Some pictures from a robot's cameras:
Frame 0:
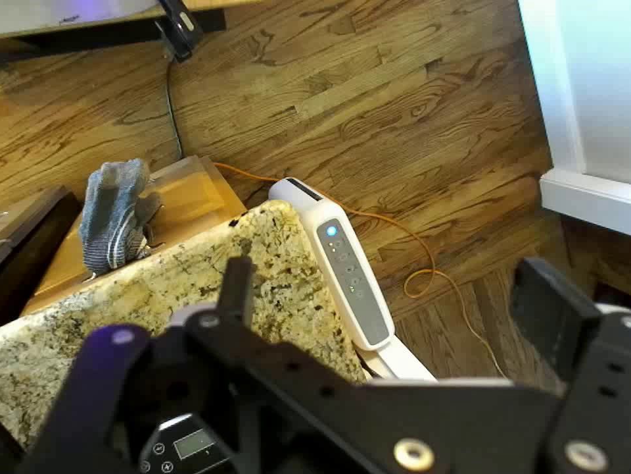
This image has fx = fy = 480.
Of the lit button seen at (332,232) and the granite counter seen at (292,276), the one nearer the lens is the granite counter.
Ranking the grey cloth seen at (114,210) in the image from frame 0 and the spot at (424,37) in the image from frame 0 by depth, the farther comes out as the spot at (424,37) in the image from frame 0.
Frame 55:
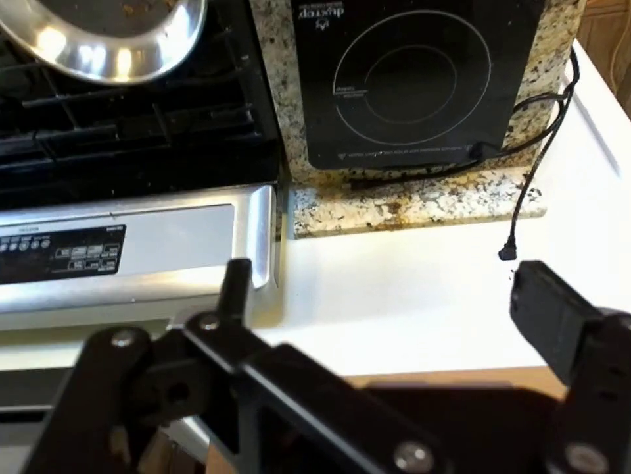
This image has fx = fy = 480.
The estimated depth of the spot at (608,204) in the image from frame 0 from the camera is 161.5 centimetres.
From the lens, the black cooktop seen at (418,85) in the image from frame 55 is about 64.6 centimetres away.
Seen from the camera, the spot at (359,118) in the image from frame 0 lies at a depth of 163.0 centimetres.
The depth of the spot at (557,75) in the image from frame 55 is 71.8 centimetres.
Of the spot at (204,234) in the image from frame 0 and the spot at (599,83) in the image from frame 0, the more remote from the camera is the spot at (599,83) in the image from frame 0.
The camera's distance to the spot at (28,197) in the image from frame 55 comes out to 79.5 centimetres.
